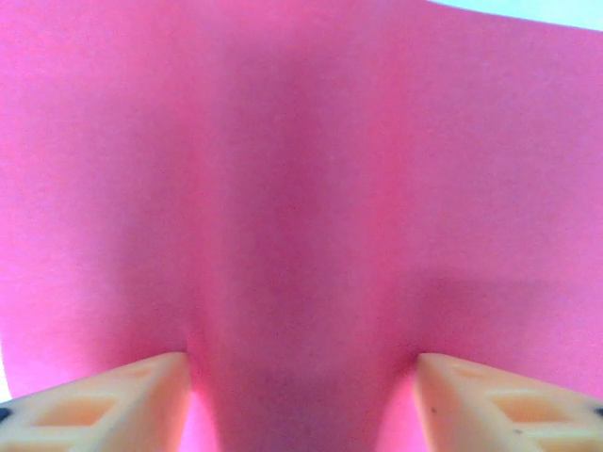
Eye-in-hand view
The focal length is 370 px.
Estimate how far from the lens point (13, 367) is. Roughly 90 mm.
How far is point (322, 178) from me, looking through this camera? Roughly 71 mm.
Now find how far point (527, 412) is from point (234, 258). Just about 65 mm.
What distance is point (275, 197) from the camera at? Close to 72 mm.
How far away from the viewer does point (527, 412) sit? About 70 mm from the camera.
the depth at point (66, 370)? I'd estimate 89 mm.
Tell me if point (234, 258) is nearer to the camera than 100 mm. yes
Point (275, 197) to point (322, 178), how far? Just about 10 mm.
